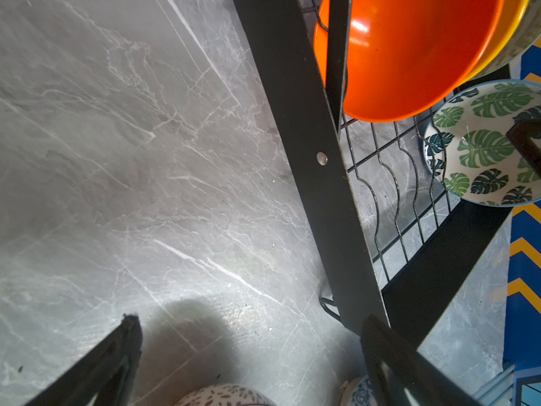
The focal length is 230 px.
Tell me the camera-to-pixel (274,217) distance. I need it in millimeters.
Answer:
200 millimeters
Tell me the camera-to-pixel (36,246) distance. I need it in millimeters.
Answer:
118 millimeters
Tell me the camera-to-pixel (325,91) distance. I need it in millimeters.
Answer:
126 millimeters
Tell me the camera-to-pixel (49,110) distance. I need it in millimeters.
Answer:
119 millimeters
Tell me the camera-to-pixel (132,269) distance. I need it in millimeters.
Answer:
144 millimeters
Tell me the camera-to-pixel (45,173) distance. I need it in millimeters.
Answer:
119 millimeters
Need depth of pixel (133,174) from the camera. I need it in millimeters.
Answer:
142 millimeters
